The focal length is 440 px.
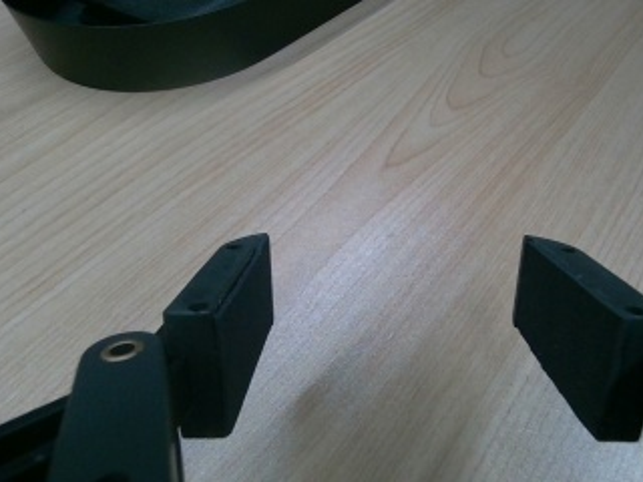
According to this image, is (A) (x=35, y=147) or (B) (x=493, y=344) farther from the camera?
(A) (x=35, y=147)

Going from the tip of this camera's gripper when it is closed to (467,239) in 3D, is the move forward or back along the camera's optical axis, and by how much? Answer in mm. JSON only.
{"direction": "forward", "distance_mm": 32}

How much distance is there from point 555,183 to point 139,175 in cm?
15.9

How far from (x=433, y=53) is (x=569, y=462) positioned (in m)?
0.184

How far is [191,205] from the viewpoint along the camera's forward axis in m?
0.164

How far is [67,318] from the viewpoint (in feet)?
0.458

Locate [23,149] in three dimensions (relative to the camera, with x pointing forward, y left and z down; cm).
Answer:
(19.1, 12.4, -3.8)

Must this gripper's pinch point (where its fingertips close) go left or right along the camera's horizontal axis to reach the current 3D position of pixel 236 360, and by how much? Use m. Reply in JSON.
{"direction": "left", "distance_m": 0.033}

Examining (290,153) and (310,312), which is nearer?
(310,312)

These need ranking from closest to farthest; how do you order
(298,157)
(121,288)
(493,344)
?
(493,344) < (121,288) < (298,157)

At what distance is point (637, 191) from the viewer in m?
0.150

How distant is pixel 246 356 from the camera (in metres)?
0.083

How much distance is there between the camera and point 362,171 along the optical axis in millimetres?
167

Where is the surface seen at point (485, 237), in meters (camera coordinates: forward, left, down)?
(0.144, -0.056, -0.001)

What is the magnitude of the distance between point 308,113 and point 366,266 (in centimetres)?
8.3

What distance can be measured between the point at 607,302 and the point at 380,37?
0.197 meters

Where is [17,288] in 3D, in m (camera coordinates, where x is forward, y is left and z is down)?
(0.148, 0.098, 0.015)

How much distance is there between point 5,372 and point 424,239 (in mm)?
132

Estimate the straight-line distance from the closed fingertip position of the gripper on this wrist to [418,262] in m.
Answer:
0.031

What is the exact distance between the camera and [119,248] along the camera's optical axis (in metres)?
0.155

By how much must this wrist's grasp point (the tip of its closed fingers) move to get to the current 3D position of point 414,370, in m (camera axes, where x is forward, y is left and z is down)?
(0.007, -0.008, 0.029)

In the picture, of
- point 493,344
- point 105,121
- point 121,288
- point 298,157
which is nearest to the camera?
point 493,344

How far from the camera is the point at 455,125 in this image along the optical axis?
17.9cm

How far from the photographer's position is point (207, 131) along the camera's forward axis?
0.189m

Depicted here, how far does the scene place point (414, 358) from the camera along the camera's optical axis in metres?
0.122

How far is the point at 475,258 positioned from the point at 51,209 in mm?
153

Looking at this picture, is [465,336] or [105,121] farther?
[105,121]
